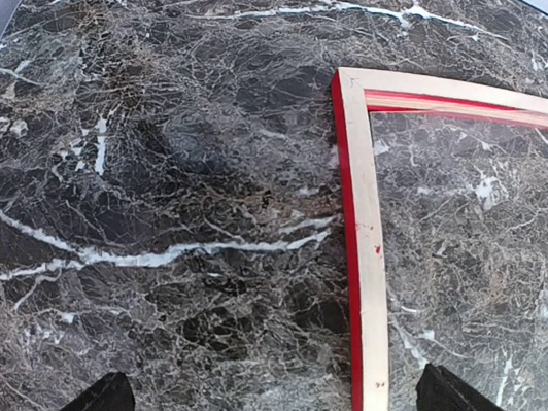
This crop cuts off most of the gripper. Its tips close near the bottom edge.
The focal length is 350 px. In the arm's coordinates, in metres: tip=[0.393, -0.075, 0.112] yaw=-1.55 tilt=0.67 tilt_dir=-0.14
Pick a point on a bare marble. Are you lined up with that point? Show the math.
Bare marble: pixel (145, 195)
Spot straight below the gripper: (253, 347)
Error right in the picture ≈ -0.063 m
Error up in the picture ≈ 0.087 m
Picture right, in the arm's axes = (cos(yaw), sin(yaw)) = (cos(-1.55), sin(-1.55)) = (0.021, -1.000)
Picture up, in the arm's axes = (-sin(yaw), cos(yaw)) = (1.000, 0.021)
Move = error right * picture right + error up * picture up = -0.063 * (0.021, -1.000) + 0.087 * (1.000, 0.021) = (0.086, 0.065) m
Goal = tip + move = (0.393, -0.075) + (0.086, 0.065) = (0.479, -0.010) m
Length of the move = sqrt(0.086^2 + 0.065^2) = 0.108 m
Lined up (within 0.02 m)? 0.108 >= 0.02, so no
